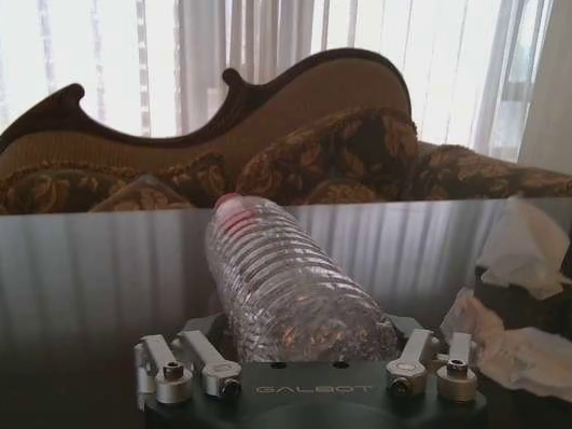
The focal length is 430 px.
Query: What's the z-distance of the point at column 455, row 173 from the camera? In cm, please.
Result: 143 cm
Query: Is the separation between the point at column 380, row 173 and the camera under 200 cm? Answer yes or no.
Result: yes
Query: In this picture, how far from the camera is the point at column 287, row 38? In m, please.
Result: 2.23 m
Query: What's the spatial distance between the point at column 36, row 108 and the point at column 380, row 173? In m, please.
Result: 1.23 m
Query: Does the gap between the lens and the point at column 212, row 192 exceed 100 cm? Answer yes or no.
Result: yes
